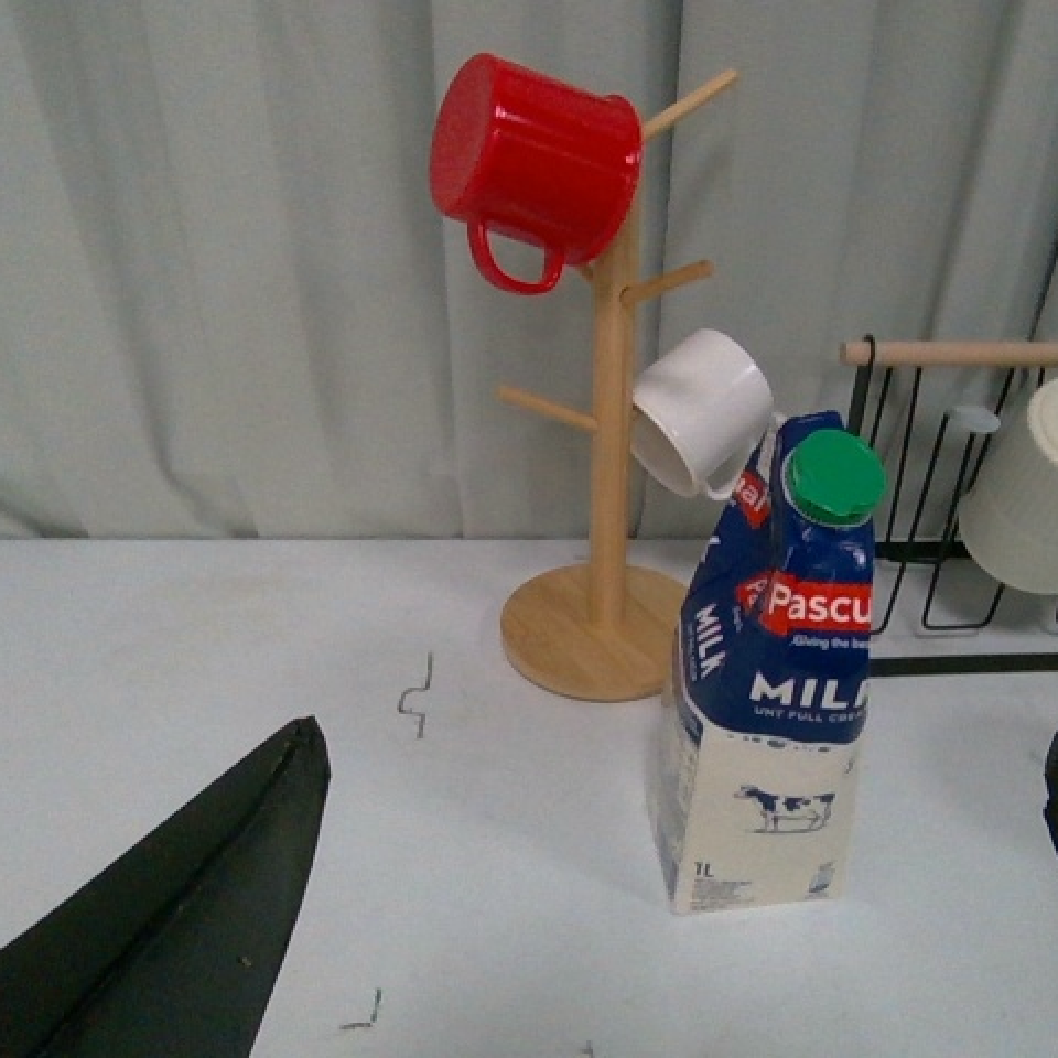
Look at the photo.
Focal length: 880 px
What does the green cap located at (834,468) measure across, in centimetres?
3.1 centimetres
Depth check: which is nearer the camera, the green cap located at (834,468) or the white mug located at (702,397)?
the green cap
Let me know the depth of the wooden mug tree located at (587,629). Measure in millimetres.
517 millimetres
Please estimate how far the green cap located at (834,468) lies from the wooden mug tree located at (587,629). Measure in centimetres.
26.2 centimetres
